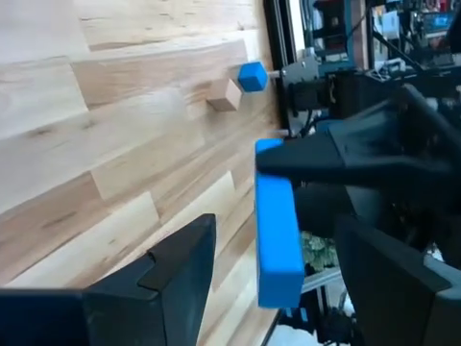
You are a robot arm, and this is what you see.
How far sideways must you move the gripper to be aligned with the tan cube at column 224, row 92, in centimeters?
Left by 4.6 cm.
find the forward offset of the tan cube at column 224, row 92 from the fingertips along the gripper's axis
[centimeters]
29.1 cm.
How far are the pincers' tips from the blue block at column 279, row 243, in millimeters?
5 mm.
